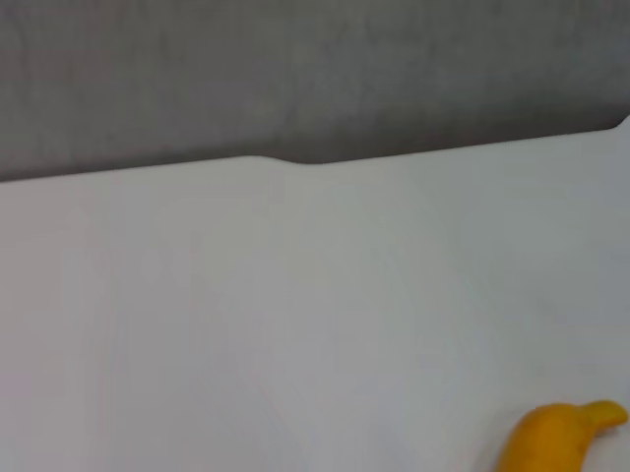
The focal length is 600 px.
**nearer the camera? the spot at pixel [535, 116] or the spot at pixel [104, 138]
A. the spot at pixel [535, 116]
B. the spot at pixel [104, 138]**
B. the spot at pixel [104, 138]

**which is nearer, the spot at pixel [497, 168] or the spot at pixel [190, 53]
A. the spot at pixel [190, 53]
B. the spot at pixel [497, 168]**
A. the spot at pixel [190, 53]

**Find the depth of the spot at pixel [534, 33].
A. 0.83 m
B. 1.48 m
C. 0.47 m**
C. 0.47 m

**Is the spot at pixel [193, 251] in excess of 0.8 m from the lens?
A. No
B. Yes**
A. No

